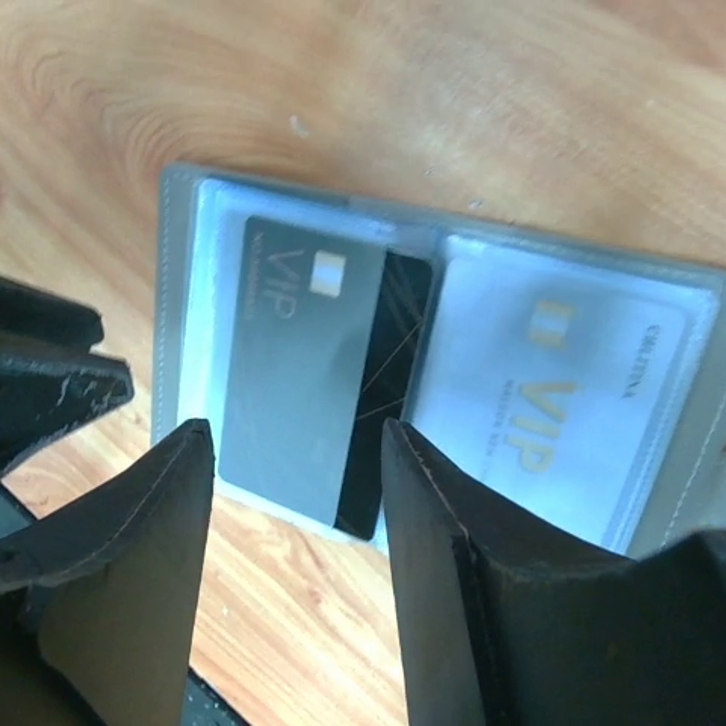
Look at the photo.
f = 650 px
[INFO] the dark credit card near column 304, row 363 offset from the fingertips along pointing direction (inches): 1.4
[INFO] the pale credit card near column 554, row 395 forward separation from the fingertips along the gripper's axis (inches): 0.5
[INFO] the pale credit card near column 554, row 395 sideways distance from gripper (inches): right: 2.7
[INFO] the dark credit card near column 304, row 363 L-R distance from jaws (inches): right: 0.3
